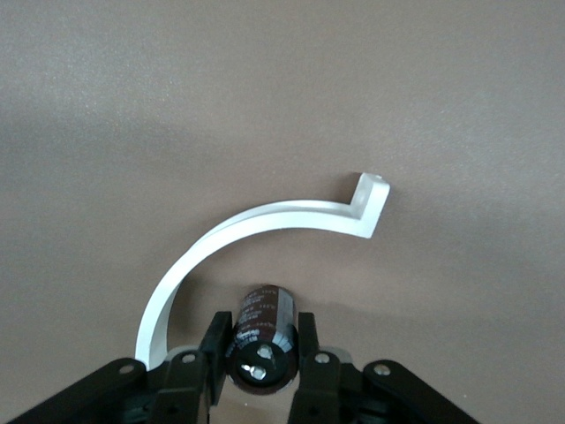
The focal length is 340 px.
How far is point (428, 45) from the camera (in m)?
0.156
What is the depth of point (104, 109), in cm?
16.1
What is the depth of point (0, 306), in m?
0.178
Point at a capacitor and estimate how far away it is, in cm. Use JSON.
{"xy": [261, 355], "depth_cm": 13.3}
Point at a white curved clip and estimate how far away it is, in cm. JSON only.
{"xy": [356, 218], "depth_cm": 14.5}
